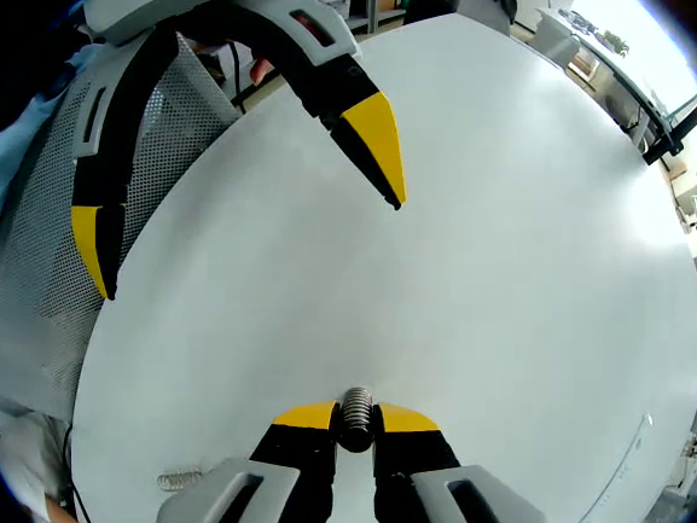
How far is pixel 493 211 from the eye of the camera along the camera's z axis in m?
0.17

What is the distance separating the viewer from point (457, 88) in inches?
8.25

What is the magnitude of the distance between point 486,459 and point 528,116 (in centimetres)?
33.6

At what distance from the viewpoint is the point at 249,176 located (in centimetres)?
18.2

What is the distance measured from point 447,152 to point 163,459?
1.153ft

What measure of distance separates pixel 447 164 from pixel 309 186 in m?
0.11

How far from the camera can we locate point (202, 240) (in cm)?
16.9

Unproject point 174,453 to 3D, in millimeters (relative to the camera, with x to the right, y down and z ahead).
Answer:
(-142, 150, 126)

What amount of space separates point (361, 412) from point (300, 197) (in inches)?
5.54

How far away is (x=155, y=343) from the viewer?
15.0 cm

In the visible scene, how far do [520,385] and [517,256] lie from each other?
0.311 feet

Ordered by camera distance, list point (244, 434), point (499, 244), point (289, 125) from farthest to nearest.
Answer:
point (289, 125), point (499, 244), point (244, 434)

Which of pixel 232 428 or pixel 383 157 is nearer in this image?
pixel 383 157

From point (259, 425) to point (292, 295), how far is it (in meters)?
0.09

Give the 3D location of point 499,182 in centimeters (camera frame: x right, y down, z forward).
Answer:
(12.3, -6.7, 17.8)

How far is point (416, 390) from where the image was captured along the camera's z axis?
0.14 meters

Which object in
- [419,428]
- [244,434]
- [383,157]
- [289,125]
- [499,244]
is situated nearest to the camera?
[419,428]

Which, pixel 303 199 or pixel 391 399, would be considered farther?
pixel 303 199

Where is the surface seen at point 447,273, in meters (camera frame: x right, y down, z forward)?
(0.065, 0.007, 0.159)

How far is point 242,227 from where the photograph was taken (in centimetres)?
17.1

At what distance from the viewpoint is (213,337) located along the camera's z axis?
0.15m

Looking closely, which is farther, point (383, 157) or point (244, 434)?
point (244, 434)

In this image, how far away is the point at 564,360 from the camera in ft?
0.45
